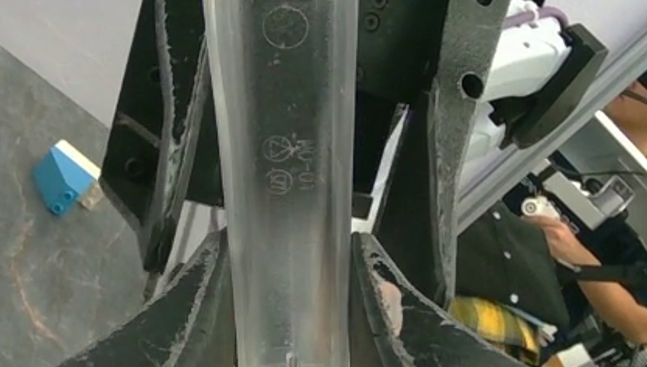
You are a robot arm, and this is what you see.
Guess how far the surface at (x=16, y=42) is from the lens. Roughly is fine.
approx. 30 inches
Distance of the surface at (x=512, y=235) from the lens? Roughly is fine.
approx. 47 inches
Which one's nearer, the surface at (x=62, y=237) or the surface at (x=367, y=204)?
the surface at (x=367, y=204)
